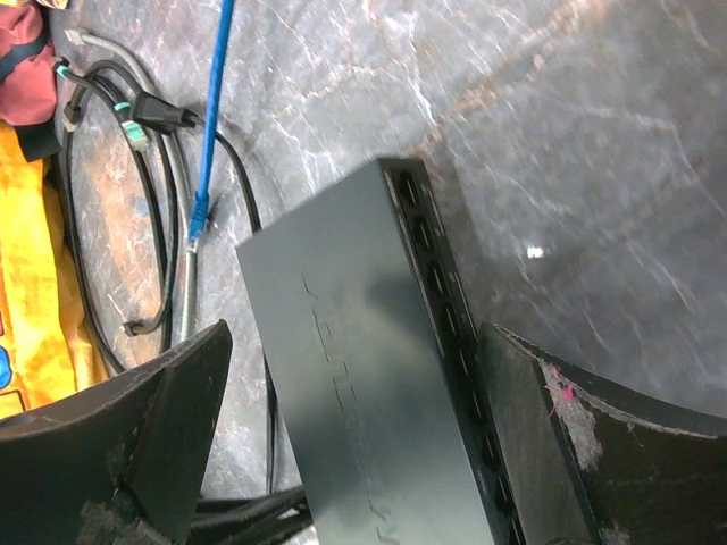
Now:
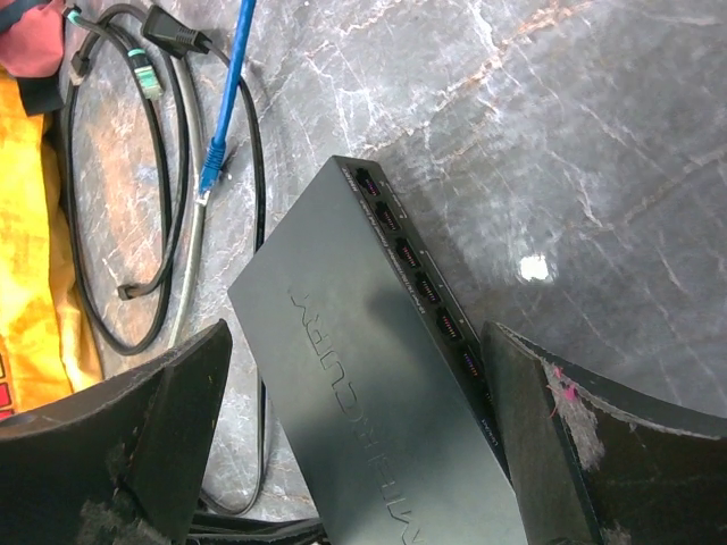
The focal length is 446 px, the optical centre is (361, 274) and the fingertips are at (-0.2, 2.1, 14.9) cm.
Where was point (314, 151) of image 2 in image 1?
[287, 206]
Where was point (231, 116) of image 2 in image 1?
[211, 170]
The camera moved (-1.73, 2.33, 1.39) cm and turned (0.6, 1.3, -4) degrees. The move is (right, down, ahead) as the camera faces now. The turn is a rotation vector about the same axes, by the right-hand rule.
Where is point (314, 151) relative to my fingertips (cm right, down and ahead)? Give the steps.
Match in image 1: (287, 206)
Lens distortion: small
Without the rotation = (287, 206) rotated by (-0.6, -1.3, 4) degrees = (281, 205)
Disparity in y = 205 − 151 = 54 px
Pixels from centre = 205 − 274 = -69 px
Depth = (focal length × move down − pixels from centre × move ahead) / disparity = (446 × 2.33 − (-69) × 1.39) / 54 = (1039.18 − (-95.91)) / 54 = 1135.09 / 54 = 21.0 cm
Right of the camera = (x − centre x) × depth / focal length = (314 − 361) × 21.0 / 446 = -2.2 cm
Down from the camera = (y − centre y) × depth / focal length = (151 − 274) × 21.0 / 446 = -5.8 cm
From the fingertips = (right, down, depth) − fingertips = (-2.2, -5.8, 21.0) − (-0.2, 2.1, 14.9) = (-2.0, -7.9, 6.1) cm
Between the fingers? no
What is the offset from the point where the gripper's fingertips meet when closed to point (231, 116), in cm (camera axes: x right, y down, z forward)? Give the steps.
Match in image 1: (211, 170)
Lens distortion: small
Without the rotation = (211, 170) rotated by (-0.6, -1.3, 4) degrees = (208, 164)
Disparity in y = 164 − 116 = 48 px
Pixels from centre = 164 − 274 = -110 px
Depth = (focal length × move down − pixels from centre × move ahead) / disparity = (446 × 2.33 − (-110) × 1.39) / 48 = (1039.18 − (-152.9)) / 48 = 1192.08 / 48 = 24.8 cm
Right of the camera = (x − centre x) × depth / focal length = (231 − 361) × 24.8 / 446 = -7.2 cm
Down from the camera = (y − centre y) × depth / focal length = (116 − 274) × 24.8 / 446 = -8.8 cm
From the fingertips = (right, down, depth) − fingertips = (-7.2, -8.8, 24.8) − (-0.2, 2.1, 14.9) = (-7.0, -10.9, 9.9) cm
Between the fingers? no
